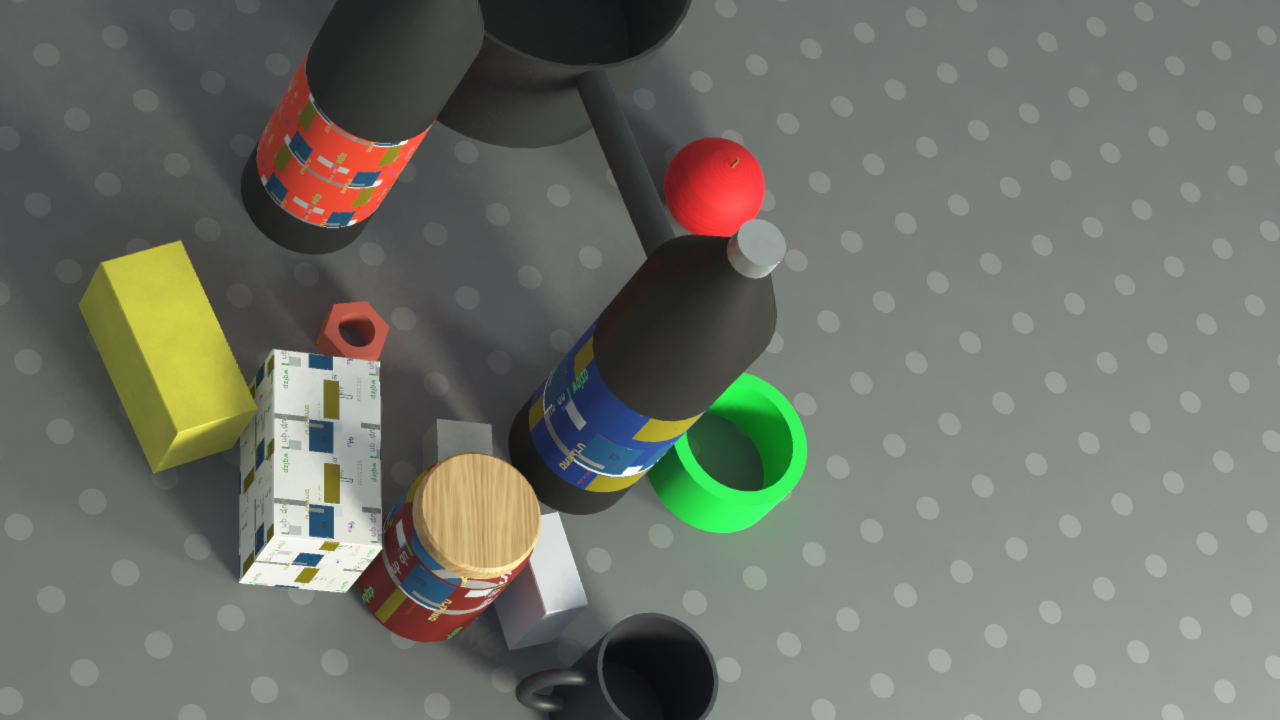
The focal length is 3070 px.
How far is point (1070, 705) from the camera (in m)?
2.070
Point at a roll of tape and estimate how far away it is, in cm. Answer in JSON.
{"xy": [771, 443], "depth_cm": 204.5}
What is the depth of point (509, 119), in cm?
205.3
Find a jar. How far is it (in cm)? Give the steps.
Position in the image: (451, 546)
Edges: (399, 499), (498, 593)
Size in pixels = √((498 − 399)² + (593 − 499)²) = 137 px
Real size ≈ 8.2 cm
Depth = focal length × real size ÷ size in pixels = 3070 × 8.2 ÷ 137 = 183.8 cm
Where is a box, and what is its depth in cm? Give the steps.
Position in the image: (311, 472)
Edges: (310, 353), (310, 589)
Size in pixels = 589 − 353 = 236 px
Real size ≈ 14.5 cm
Depth = focal length × real size ÷ size in pixels = 3070 × 14.5 ÷ 236 = 188.6 cm
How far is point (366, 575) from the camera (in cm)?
189.0
